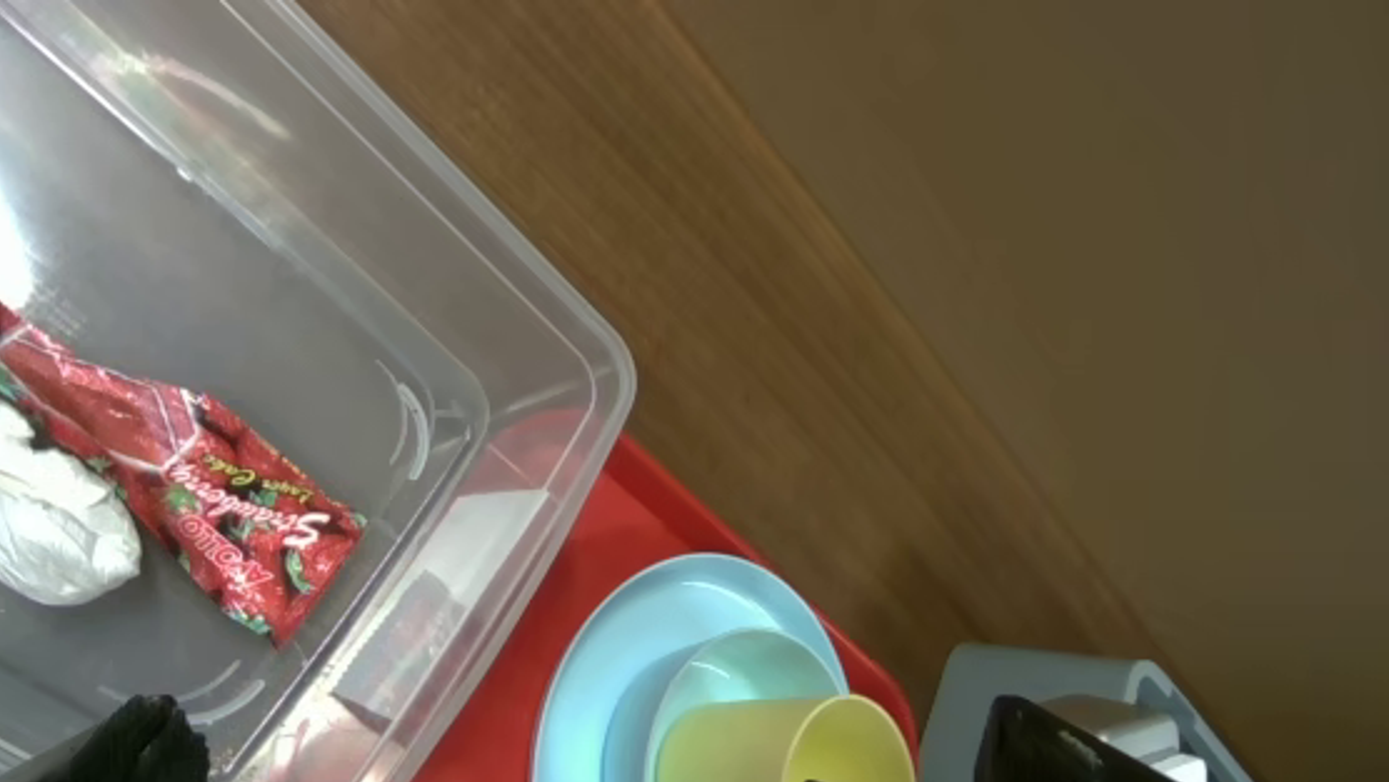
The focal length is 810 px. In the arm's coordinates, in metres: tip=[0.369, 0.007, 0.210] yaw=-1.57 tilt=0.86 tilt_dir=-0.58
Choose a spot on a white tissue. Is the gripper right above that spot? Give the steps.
White tissue: at (53, 538)
Spot straight below the gripper: (236, 673)
Error right in the image ≈ -0.058 m
Error up in the image ≈ 0.038 m
Image right, in the arm's axes = (cos(yaw), sin(yaw)) = (cos(-1.57), sin(-1.57)) = (0.001, -1.000)
Image up, in the arm's axes = (-sin(yaw), cos(yaw)) = (1.000, 0.001)
Move = error right × image right + error up × image up = -0.058 × (0.001, -1.000) + 0.038 × (1.000, 0.001) = (0.038, 0.058) m
Target = tip + move = (0.369, 0.007) + (0.038, 0.058) = (0.407, 0.065) m
Length of the move = √(0.038² + 0.058²) = 0.069 m
Lined up (within 0.02 m)? 0.069 ≥ 0.02, so no
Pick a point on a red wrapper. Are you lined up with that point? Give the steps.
Red wrapper: at (226, 500)
Spot straight below the gripper: (236, 673)
Error right in the image ≈ -0.012 m
Error up in the image ≈ 0.056 m
Image right, in the arm's axes = (cos(yaw), sin(yaw)) = (cos(-1.57), sin(-1.57)) = (0.001, -1.000)
Image up, in the arm's axes = (-sin(yaw), cos(yaw)) = (1.000, 0.001)
Move = error right × image right + error up × image up = -0.012 × (0.001, -1.000) + 0.056 × (1.000, 0.001) = (0.056, 0.012) m
Target = tip + move = (0.369, 0.007) + (0.056, 0.012) = (0.425, 0.019) m
Length of the move = √(0.056² + 0.012²) = 0.057 m
Lined up (within 0.02 m)? 0.057 ≥ 0.02, so no
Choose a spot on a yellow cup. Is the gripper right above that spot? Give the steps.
Yellow cup: at (753, 748)
Spot straight below the gripper: (236, 673)
Error right in the image ≈ 0.162 m
Error up in the image ≈ -0.025 m
Image right, in the arm's axes = (cos(yaw), sin(yaw)) = (cos(-1.57), sin(-1.57)) = (0.001, -1.000)
Image up, in the arm's axes = (-sin(yaw), cos(yaw)) = (1.000, 0.001)
Move = error right × image right + error up × image up = 0.162 × (0.001, -1.000) + (-0.025) × (1.000, 0.001) = (-0.025, -0.162) m
Target = tip + move = (0.369, 0.007) + (-0.025, -0.162) = (0.344, -0.155) m
Length of the move = √((-0.025)² + (-0.162)²) = 0.164 m
Lined up (within 0.02 m)? 0.164 ≥ 0.02, so no
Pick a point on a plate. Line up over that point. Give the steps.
Plate: at (703, 595)
Spot straight below the gripper: (236, 673)
Error right in the image ≈ 0.202 m
Error up in the image ≈ 0.034 m
Image right, in the arm's axes = (cos(yaw), sin(yaw)) = (cos(-1.57), sin(-1.57)) = (0.001, -1.000)
Image up, in the arm's axes = (-sin(yaw), cos(yaw)) = (1.000, 0.001)
Move = error right × image right + error up × image up = 0.202 × (0.001, -1.000) + 0.034 × (1.000, 0.001) = (0.034, -0.202) m
Target = tip + move = (0.369, 0.007) + (0.034, -0.202) = (0.403, -0.195) m
Length of the move = √(0.034² + (-0.202)²) = 0.205 m
Lined up already (within 0.02 m)? 0.205 ≥ 0.02, so no
